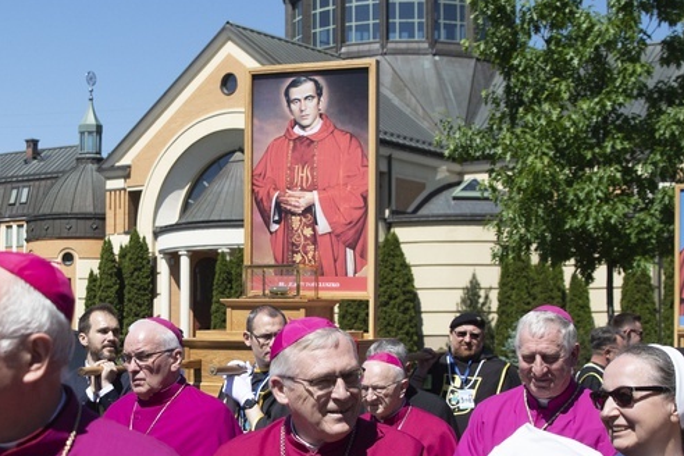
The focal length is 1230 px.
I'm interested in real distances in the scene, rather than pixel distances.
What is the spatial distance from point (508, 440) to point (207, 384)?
12937mm

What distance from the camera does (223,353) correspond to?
19.2 meters

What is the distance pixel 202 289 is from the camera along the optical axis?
42.9m

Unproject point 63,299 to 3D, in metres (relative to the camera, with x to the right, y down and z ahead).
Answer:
(-0.67, 0.17, 2.93)

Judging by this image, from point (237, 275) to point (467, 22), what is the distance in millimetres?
13800

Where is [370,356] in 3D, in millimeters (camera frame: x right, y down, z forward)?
(170, 766, 7346)

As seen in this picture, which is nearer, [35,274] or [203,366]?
[35,274]

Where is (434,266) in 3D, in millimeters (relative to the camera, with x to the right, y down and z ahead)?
(2794, 1158, 37423)

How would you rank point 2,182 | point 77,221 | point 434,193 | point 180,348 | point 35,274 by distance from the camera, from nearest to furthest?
point 35,274 < point 180,348 < point 434,193 < point 77,221 < point 2,182

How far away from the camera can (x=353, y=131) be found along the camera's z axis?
19722mm

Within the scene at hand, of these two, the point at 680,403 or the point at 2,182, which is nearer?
the point at 680,403

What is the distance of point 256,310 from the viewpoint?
829 centimetres

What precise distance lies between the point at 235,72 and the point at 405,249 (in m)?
8.78

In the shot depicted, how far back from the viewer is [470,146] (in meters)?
21.1

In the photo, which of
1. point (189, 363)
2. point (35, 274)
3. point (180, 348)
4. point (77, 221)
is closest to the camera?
point (35, 274)

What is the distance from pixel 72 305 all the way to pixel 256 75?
17881mm

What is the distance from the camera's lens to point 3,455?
282 cm

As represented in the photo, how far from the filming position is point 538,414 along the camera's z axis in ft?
19.1

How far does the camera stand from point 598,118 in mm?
19504

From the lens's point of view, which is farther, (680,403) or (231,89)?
(231,89)

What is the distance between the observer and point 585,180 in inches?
769

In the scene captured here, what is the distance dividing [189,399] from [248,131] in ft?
45.1

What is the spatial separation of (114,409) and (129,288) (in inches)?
1401
